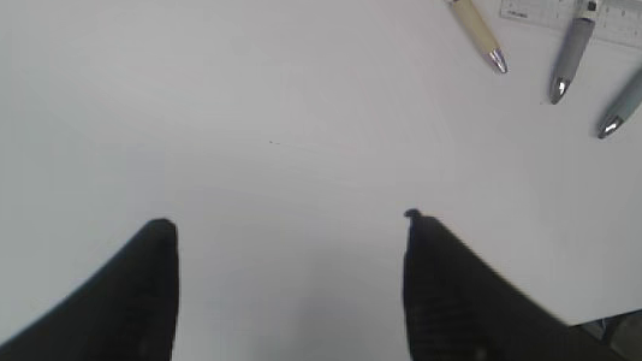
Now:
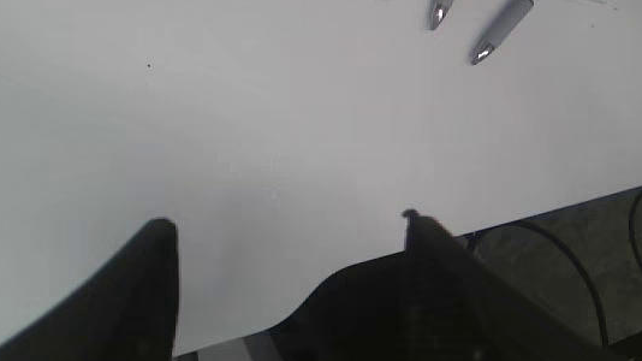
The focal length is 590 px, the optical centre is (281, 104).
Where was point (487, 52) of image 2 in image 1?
[615, 125]
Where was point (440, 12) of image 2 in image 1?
[562, 85]
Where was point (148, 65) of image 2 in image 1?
[271, 141]
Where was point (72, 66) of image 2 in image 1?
[203, 143]
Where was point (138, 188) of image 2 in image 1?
[261, 259]
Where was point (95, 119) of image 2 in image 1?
[222, 193]
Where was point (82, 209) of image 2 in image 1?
[209, 279]
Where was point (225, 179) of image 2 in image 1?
[343, 253]
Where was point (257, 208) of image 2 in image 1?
[376, 284]
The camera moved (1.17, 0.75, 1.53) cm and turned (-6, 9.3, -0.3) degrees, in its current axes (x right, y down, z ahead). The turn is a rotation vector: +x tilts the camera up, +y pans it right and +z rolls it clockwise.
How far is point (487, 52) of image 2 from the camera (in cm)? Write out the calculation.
In image 1: (615, 125)
Lens distortion: small
With the camera's turn undone = (615, 125) rotated by (6, -9.3, 0.3) degrees = (499, 65)
Parallax in y = 65 - 52 = 13 px
Pixels from centre = 65 - 104 = -39 px
Depth = (focal length * move down - pixels from centre * move ahead) / parallax = (590 * 0.75 - (-39) * 1.53) / 13 = (442.5 - (-59.67)) / 13 = 502.17 / 13 = 38.6 cm
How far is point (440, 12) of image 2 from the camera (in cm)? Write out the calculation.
In image 1: (562, 85)
Lens distortion: small
With the camera's turn undone = (562, 85) rotated by (6, -9.3, 0.3) degrees = (454, 27)
Parallax in y = 27 - 12 = 15 px
Pixels from centre = 27 - 104 = -77 px
Depth = (focal length * move down - pixels from centre * move ahead) / parallax = (590 * 0.75 - (-77) * 1.53) / 15 = (442.5 - (-117.81)) / 15 = 560.31 / 15 = 37.4 cm
